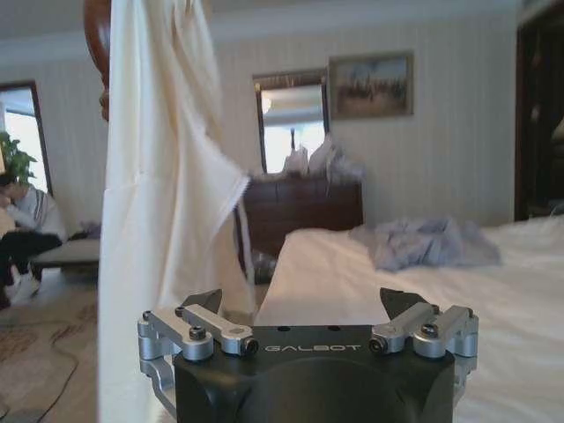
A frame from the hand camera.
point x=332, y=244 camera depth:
1.43 m.
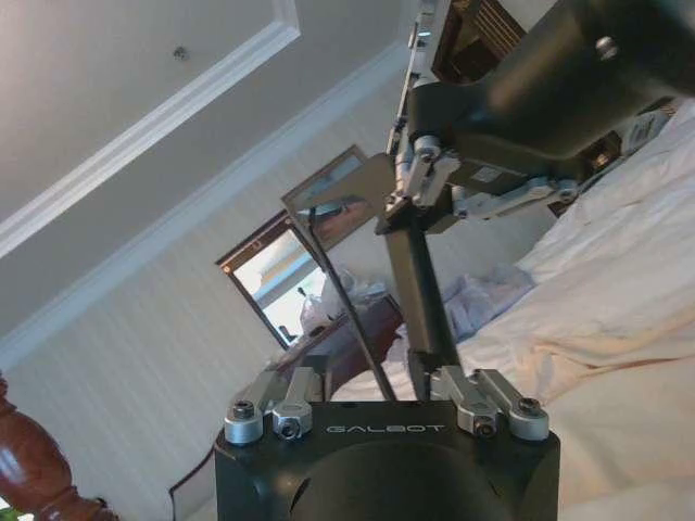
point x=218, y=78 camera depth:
2.68 m.
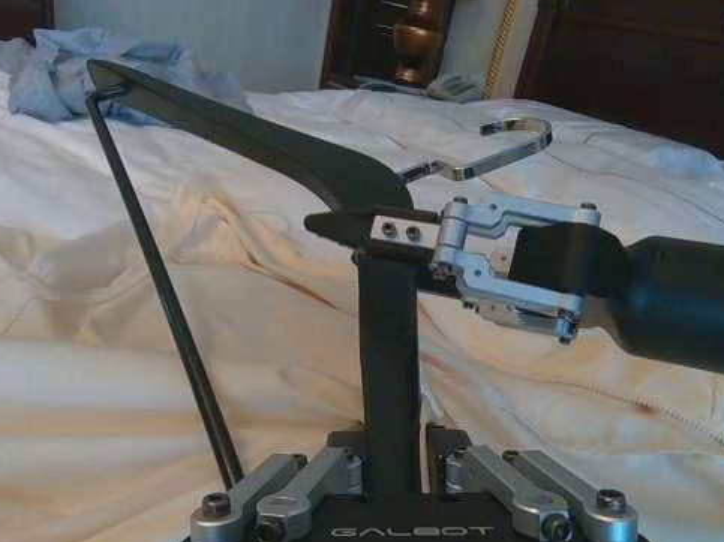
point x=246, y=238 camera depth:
0.56 m.
